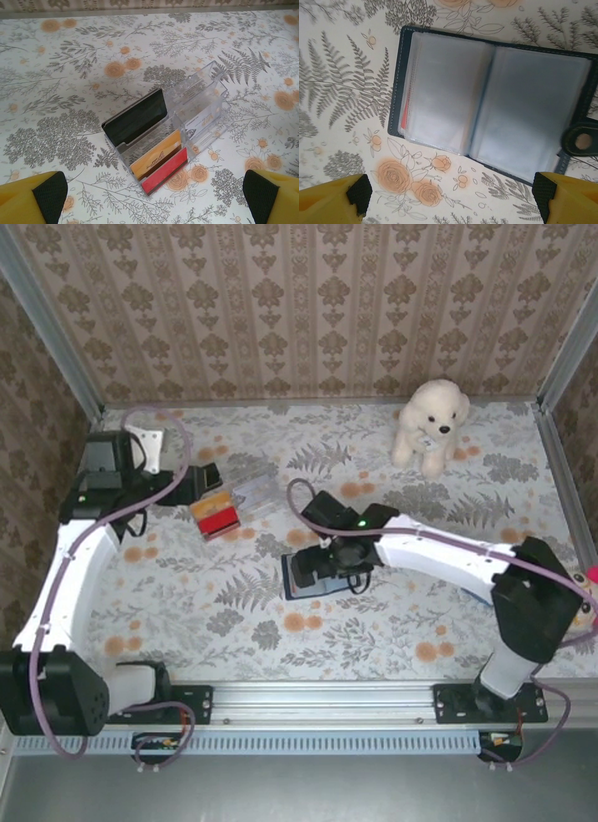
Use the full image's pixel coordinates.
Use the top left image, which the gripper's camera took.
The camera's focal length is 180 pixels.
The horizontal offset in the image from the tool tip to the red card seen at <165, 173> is two centimetres to the right.
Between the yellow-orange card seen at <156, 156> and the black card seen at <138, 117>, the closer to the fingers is the black card.
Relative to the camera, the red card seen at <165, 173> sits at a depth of twenty-eight centimetres.
